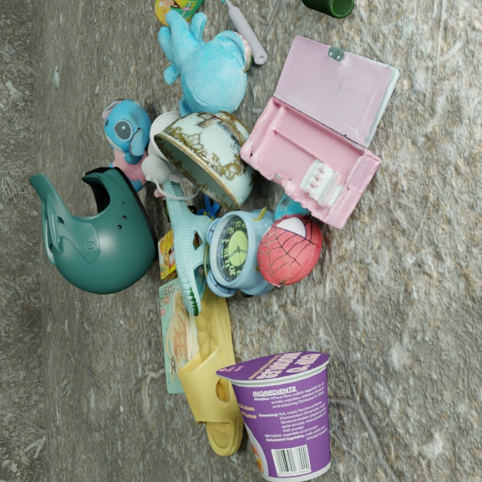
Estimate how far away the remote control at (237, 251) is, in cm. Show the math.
Edges: (237, 216), (233, 279)
Real size across the view ≈ 9.2 cm
Size in pixels = √((237 − 233)² + (279 − 216)²) = 63 px
Focal length ≈ 690 px
Distance from the camera = focal length × real size / size in pixels = 690 × 9.2 / 63 = 100.8 cm
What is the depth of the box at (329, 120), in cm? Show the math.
Edges: (384, 63), (312, 215)
Real size across the view ≈ 19.4 cm
Size in pixels = √((384 − 312)² + (215 − 63)²) = 168 px
Distance from the camera = focal length × real size / size in pixels = 690 × 19.4 / 168 = 79.7 cm
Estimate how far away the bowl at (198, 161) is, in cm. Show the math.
Edges: (162, 129), (247, 198)
Real size across the view ≈ 15.3 cm
Size in pixels = √((247 − 162)² + (198 − 129)²) = 109 px
Distance from the camera = focal length × real size / size in pixels = 690 × 15.3 / 109 = 96.9 cm
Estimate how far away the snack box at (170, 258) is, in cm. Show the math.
Edges: (195, 236), (163, 280)
Real size across the view ≈ 10.0 cm
Size in pixels = √((195 − 163)² + (280 − 236)²) = 54 px
Distance from the camera = focal length × real size / size in pixels = 690 × 10.0 / 54 = 127.8 cm
